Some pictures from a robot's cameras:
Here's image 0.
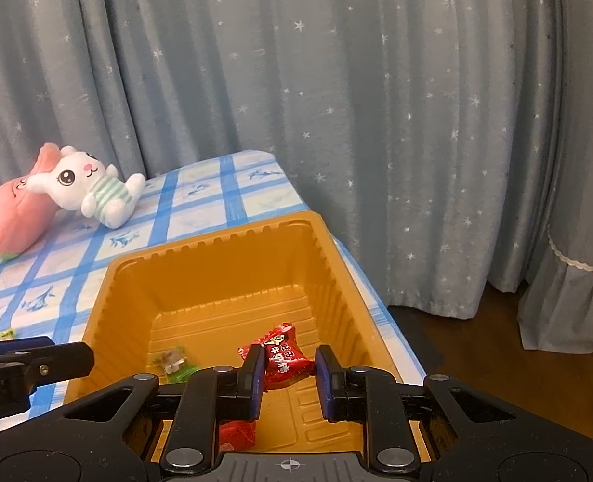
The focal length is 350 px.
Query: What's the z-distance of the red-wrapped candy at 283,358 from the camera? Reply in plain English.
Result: 5.3 inches, roughly.
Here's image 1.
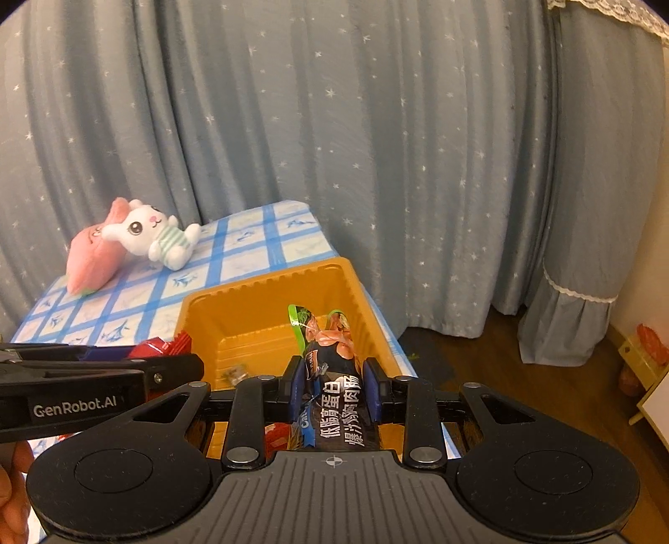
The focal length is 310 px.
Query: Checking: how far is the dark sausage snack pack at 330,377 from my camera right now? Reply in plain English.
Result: The dark sausage snack pack at 330,377 sits about 4.9 inches away.
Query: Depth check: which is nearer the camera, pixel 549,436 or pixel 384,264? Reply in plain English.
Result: Pixel 549,436, it seems.
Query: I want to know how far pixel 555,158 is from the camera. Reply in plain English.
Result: Looks like 32.5 inches.
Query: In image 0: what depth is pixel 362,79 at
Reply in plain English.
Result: 31.7 inches, roughly.
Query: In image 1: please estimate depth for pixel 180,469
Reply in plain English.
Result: I'd say 1.9 inches.
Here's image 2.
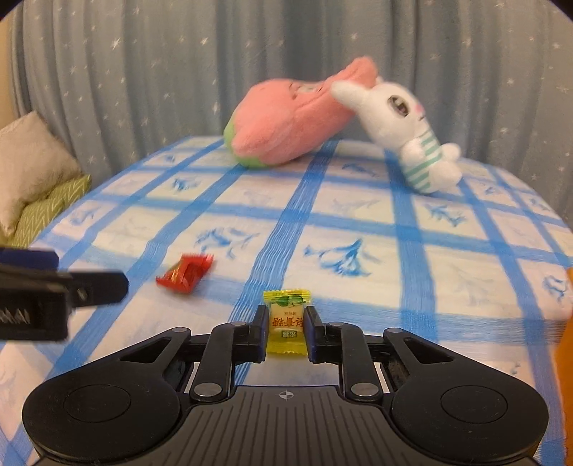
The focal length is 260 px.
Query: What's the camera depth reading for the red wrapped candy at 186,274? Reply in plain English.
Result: Depth: 7.7 inches.
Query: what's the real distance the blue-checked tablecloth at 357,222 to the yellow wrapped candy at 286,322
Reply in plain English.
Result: Roughly 6.3 inches.
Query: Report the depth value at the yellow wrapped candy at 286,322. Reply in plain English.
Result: The depth is 5.5 inches.
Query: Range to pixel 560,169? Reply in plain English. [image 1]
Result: It's 31.3 inches away.
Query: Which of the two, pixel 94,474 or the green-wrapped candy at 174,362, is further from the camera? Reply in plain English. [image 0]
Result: The green-wrapped candy at 174,362, I'd say.
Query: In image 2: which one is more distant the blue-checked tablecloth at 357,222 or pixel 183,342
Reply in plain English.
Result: The blue-checked tablecloth at 357,222 lies farther out.
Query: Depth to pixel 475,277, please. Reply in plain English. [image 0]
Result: Roughly 43.4 inches.
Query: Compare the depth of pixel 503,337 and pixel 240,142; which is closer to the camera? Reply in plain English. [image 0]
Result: Pixel 240,142 is nearer the lens.
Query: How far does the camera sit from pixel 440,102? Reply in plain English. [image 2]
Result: Roughly 16.9 inches from the viewpoint.
